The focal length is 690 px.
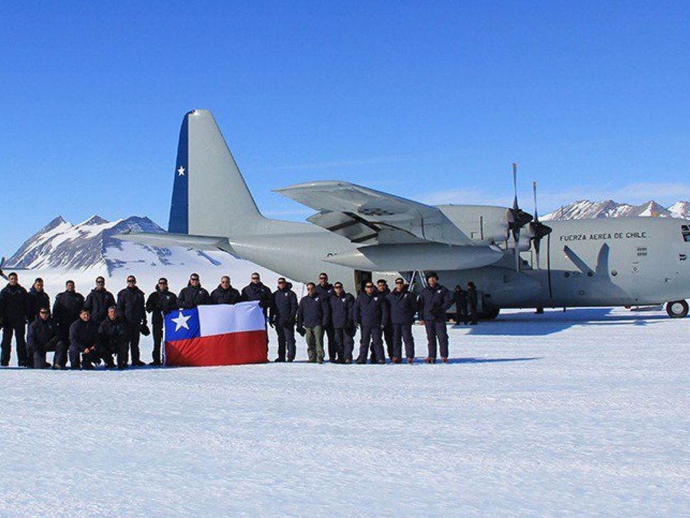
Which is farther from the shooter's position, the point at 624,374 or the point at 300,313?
the point at 300,313

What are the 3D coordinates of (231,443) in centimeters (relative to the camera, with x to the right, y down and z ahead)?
(-105, 170, 633)

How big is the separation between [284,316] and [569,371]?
512cm

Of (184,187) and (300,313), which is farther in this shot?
(184,187)

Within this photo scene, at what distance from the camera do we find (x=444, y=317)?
12188 millimetres

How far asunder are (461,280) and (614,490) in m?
17.0

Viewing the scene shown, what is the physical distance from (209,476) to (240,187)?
771 inches

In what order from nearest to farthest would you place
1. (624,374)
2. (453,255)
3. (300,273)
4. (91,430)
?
(91,430)
(624,374)
(453,255)
(300,273)

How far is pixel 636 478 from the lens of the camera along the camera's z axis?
504 centimetres

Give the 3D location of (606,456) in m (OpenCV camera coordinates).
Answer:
(2.15, 1.62, 5.65)

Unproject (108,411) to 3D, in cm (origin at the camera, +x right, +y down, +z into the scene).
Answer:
(-272, 175, 789)

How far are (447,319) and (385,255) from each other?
16.4ft

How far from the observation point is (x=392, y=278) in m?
22.5

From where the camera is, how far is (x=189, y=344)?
12.4 m

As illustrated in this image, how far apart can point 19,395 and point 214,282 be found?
59063mm

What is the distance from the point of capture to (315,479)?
5.19m

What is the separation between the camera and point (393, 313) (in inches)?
479

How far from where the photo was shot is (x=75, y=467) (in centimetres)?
554

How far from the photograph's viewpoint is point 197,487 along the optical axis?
501cm

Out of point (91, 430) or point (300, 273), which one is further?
point (300, 273)

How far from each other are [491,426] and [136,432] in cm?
355

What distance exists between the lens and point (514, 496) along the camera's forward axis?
4.74m

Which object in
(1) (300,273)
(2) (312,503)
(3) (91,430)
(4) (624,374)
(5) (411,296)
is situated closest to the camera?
(2) (312,503)
